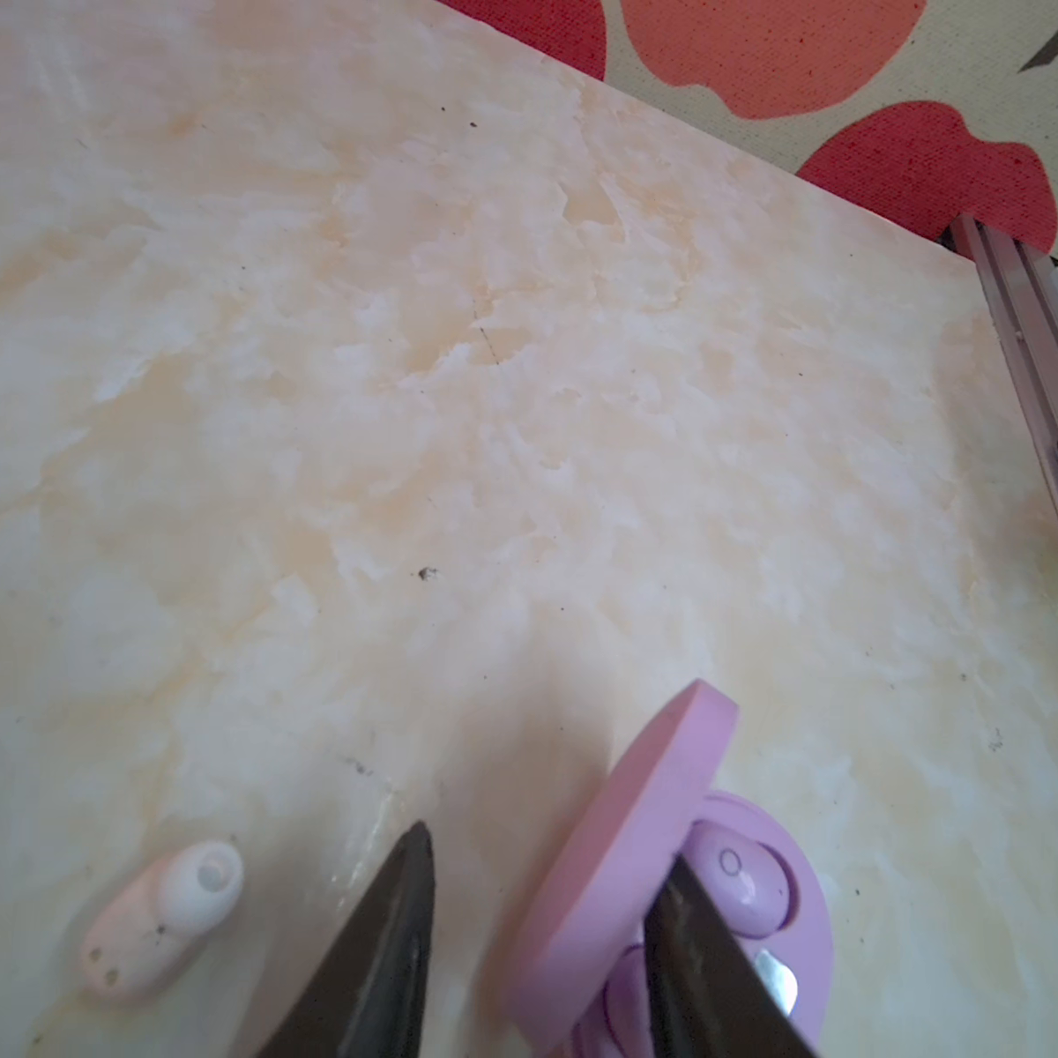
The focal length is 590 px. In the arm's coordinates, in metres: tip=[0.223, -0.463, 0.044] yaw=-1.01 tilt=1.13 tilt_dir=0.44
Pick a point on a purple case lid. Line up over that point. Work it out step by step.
Purple case lid: pixel (609, 872)
Spot straight below the gripper: (496, 881)
Gap right in the picture ≈ 0.005 m
Gap up in the picture ≈ -0.005 m
Picture right, in the arm's axes = (cos(yaw), sin(yaw)) = (cos(-1.01), sin(-1.01)) = (0.532, -0.847)
Picture up, in the arm's axes = (-sin(yaw), cos(yaw)) = (0.847, 0.532)
Move = gap right · picture right + gap up · picture up = 0.005 · (0.532, -0.847) + (-0.005) · (0.847, 0.532) = (-0.002, -0.007) m
New position = tip + move = (0.223, -0.463) + (-0.002, -0.007) = (0.221, -0.470) m
Distance to move = √((-0.002)² + (-0.007)²) = 0.007 m
Lined up to begin with (within 0.02 m)? 0.007 < 0.02, so yes
